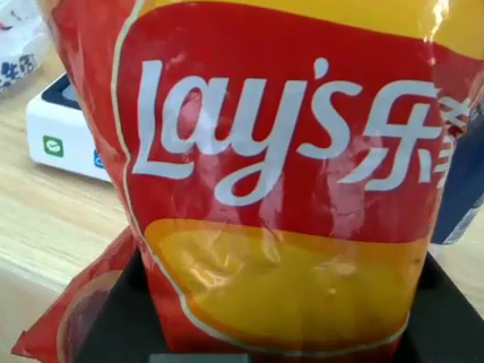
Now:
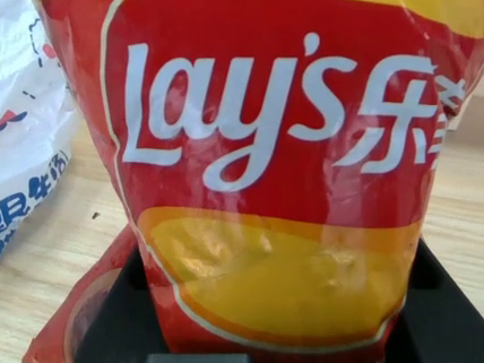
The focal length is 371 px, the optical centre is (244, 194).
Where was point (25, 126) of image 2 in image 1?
[9, 34]
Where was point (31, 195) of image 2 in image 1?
[2, 72]
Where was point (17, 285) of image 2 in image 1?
out of view
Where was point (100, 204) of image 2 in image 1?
hidden
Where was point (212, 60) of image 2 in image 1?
moved
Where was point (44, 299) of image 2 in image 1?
out of view
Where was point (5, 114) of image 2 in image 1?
out of view
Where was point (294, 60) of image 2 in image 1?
moved
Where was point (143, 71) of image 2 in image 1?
moved
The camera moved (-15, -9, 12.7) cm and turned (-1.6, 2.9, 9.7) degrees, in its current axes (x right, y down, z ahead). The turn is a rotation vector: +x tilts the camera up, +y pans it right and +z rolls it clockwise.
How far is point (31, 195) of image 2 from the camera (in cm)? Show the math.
In image 1: (2, 72)
Lens distortion: small
Corrected for the turn = (2, 72) rotated by (1.6, -2.9, -9.7) degrees = (-47, 102)
Parallax in y = 102 - 195 = -93 px
Pixels from centre = 102 - 194 = -92 px
Depth = (focal length * move down - pixels from centre * move ahead) / parallax = (371 * (-9) - (-92) * 12.7) / (-93) = (-3339 - (-1168.4)) / (-93) = -2170.6 / (-93) = 23.3 cm
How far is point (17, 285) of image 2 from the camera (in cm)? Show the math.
In image 1: out of view, so can't triangulate
Depth ≈ 21.7 cm
